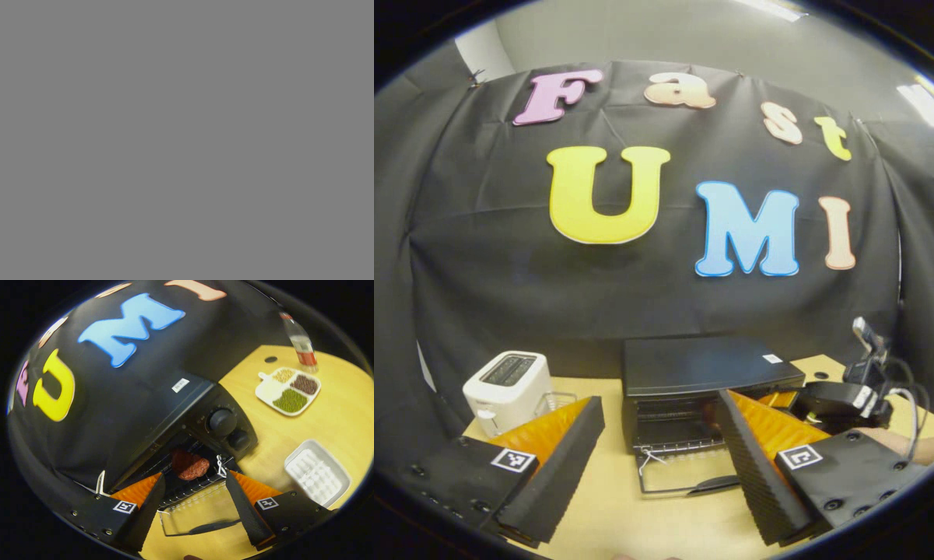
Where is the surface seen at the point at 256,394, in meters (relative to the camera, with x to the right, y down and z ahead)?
(0.189, -0.080, 0.295)

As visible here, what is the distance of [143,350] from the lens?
344 millimetres

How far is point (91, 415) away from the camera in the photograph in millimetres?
396

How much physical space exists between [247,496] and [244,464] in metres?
0.18

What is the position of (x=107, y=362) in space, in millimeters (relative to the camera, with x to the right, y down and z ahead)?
(-284, -233, 328)

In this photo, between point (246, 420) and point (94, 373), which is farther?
point (94, 373)

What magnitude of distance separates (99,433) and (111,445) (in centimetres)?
8.5

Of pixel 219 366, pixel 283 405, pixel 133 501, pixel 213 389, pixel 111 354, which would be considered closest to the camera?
pixel 133 501

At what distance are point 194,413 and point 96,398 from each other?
16.93 inches

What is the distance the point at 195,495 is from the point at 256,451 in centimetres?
19.7

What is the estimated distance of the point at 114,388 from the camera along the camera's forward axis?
15.06 inches

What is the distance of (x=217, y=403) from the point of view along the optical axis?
15.0cm

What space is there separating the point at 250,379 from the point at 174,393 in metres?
0.30

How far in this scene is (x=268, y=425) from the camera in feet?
0.80

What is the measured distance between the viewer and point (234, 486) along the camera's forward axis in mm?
105

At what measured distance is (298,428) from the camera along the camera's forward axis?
0.18m

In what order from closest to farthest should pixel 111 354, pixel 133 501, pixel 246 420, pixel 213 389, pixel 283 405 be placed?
pixel 133 501 < pixel 213 389 < pixel 246 420 < pixel 283 405 < pixel 111 354

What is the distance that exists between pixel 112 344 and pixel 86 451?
0.54 m

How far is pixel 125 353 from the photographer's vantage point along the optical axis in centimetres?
33.1

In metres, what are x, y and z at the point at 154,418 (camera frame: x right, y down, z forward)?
(-0.055, -0.003, 0.204)

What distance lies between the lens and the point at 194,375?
0.20 m

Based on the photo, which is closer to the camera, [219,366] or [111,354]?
[111,354]
